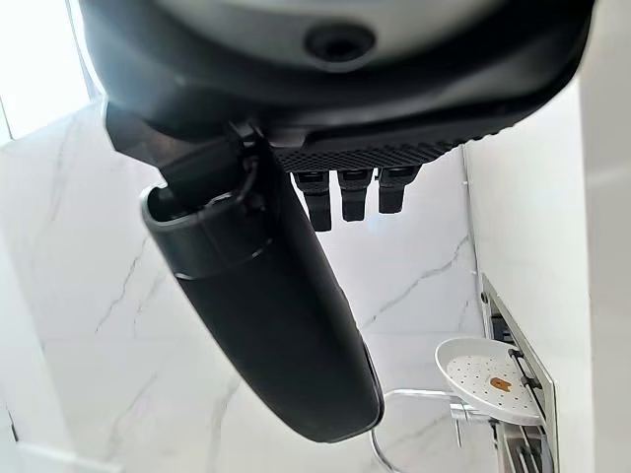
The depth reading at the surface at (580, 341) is 0.19 m.
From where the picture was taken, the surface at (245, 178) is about 0.06 m away.
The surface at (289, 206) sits 0.06 m from the camera.
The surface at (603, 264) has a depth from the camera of 0.17 m.
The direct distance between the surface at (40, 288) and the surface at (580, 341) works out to 1.47 m.
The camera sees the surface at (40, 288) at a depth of 1.07 m.
